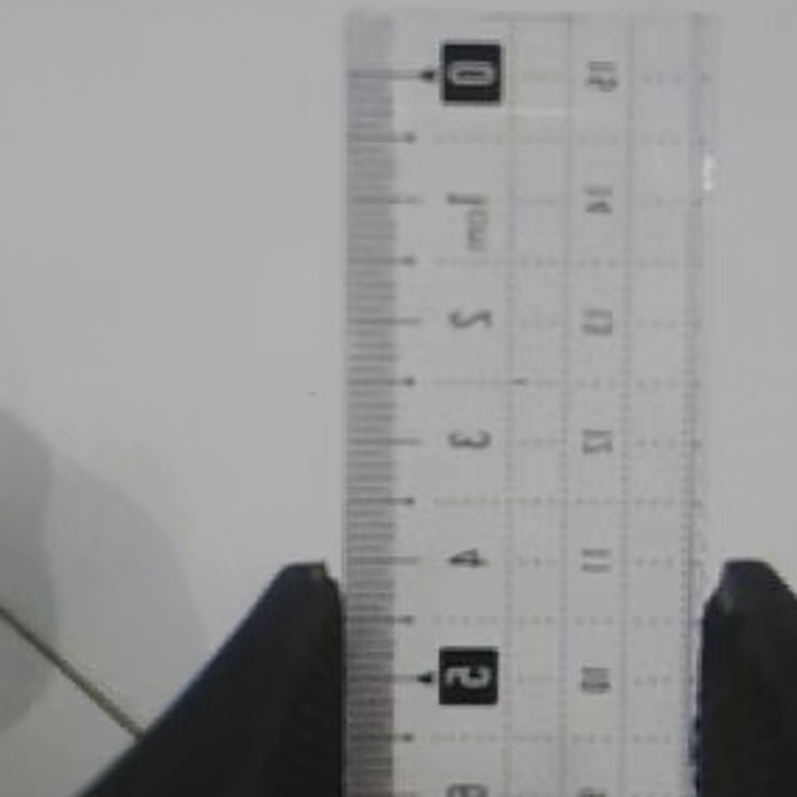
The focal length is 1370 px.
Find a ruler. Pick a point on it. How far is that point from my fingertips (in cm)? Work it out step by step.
Where the fingertips would meet: at (516, 603), depth ≈ 12.1 cm
Ruler: at (524, 258), depth ≈ 12.1 cm
Forward = object depth - fingertip depth = 12.1 - 12.1 = 0.0 cm
Right of the fingertips ≈ 0.1 cm
Down from the fingertips ≈ -3.1 cm
Distance = √(forward² + right² + down²) = √(0.0² + 0.1² + (-3.1)²) = 3.1 cm
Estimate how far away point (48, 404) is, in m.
0.381
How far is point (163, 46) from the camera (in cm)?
57.6
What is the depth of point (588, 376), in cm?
12.3
